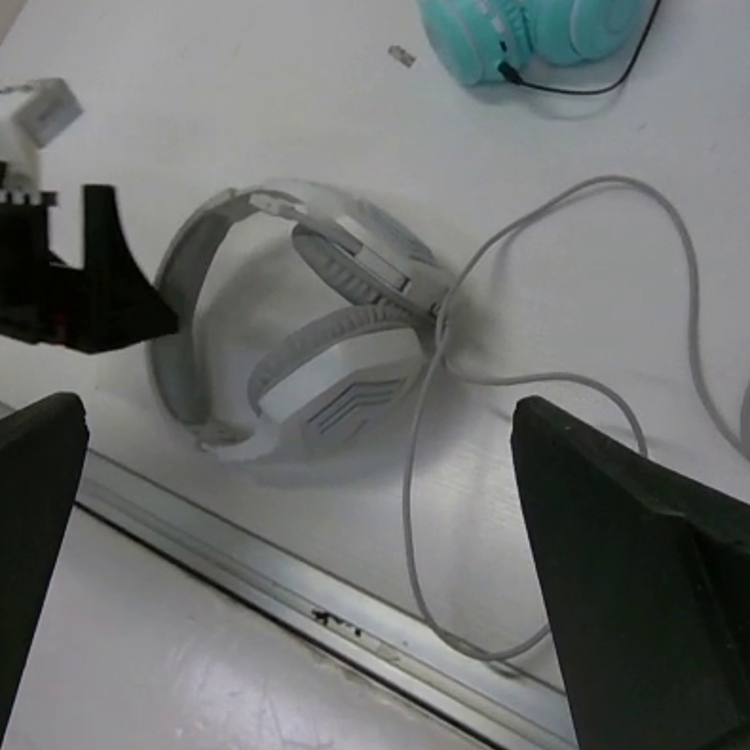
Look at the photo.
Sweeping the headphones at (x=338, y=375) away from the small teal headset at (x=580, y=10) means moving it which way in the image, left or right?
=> left
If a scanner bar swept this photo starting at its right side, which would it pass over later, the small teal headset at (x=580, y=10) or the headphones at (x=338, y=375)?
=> the headphones
